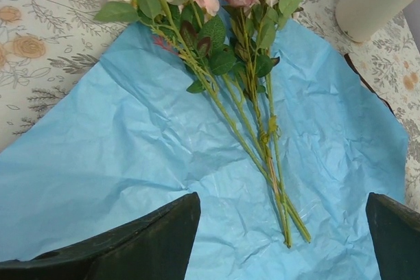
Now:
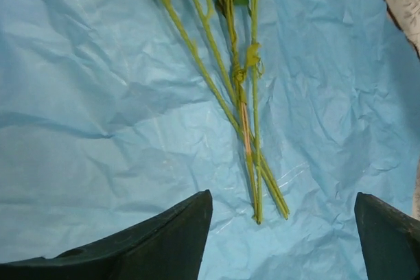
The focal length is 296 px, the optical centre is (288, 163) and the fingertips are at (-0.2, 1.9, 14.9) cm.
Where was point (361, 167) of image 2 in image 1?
[360, 197]
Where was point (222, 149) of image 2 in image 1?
[257, 193]
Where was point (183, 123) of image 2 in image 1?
[230, 176]
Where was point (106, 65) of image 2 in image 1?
[178, 142]
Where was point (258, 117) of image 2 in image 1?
[280, 166]
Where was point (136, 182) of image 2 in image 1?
[203, 220]
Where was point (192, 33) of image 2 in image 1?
[230, 114]
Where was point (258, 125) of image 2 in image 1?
[281, 172]
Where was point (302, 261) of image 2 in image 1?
[326, 276]
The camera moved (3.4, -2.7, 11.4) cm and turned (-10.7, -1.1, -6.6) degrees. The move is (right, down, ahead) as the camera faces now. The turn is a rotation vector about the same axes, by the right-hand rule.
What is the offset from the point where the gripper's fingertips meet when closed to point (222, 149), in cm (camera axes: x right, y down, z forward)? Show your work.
Same point in image 1: (257, 193)
Lens distortion: small
Corrected for the turn = (257, 193) rotated by (10.7, 1.1, 6.6) degrees = (263, 134)
Disparity in x = 263 - 222 = 41 px
Pixels from centre = 263 - 288 = -25 px
Depth = (focal length · move right - pixels from centre · move ahead) / disparity = (296 · 3.4 - (-25) · 11.4) / 41 = (1006.4 - (-285)) / 41 = 1291.4 / 41 = 31.5 cm
Right of the camera = (x - centre x) · depth / focal length = (222 - 288) · 31.5 / 296 = -7.0 cm
Down from the camera = (y - centre y) · depth / focal length = (149 - 163) · 31.5 / 296 = -1.5 cm
From the fingertips = (right, down, depth) - fingertips = (-7.0, -1.5, 31.5) - (-0.2, 1.9, 14.9) = (-6.8, -3.4, 16.6) cm
Between the fingers? no
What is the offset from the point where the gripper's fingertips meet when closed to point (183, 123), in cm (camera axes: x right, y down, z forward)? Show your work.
Same point in image 1: (230, 176)
Lens distortion: small
Corrected for the turn = (230, 176) rotated by (10.7, 1.1, 6.6) degrees = (237, 114)
Disparity in x = 237 - 183 = 54 px
Pixels from centre = 237 - 288 = -51 px
Depth = (focal length · move right - pixels from centre · move ahead) / disparity = (296 · 3.4 - (-51) · 11.4) / 54 = (1006.4 - (-581.4)) / 54 = 1587.8 / 54 = 29.4 cm
Right of the camera = (x - centre x) · depth / focal length = (183 - 288) · 29.4 / 296 = -10.4 cm
Down from the camera = (y - centre y) · depth / focal length = (123 - 163) · 29.4 / 296 = -4.0 cm
From the fingertips = (right, down, depth) - fingertips = (-10.4, -4.0, 29.4) - (-0.2, 1.9, 14.9) = (-10.2, -5.9, 14.5) cm
Between the fingers? no
